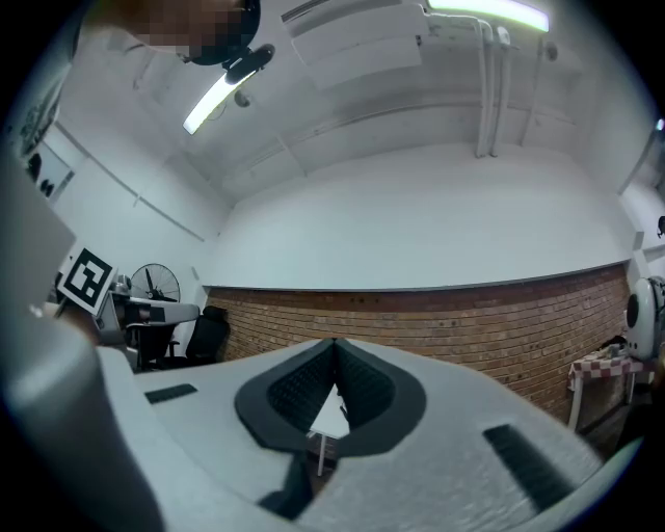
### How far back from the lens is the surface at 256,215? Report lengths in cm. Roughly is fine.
Around 216 centimeters.

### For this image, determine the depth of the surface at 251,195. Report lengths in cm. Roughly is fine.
260 centimeters, roughly.

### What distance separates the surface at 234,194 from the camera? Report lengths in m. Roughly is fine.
2.62 meters or so.

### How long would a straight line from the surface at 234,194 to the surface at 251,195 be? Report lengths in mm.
I get 416 millimeters.

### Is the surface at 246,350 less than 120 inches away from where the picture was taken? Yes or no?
Yes

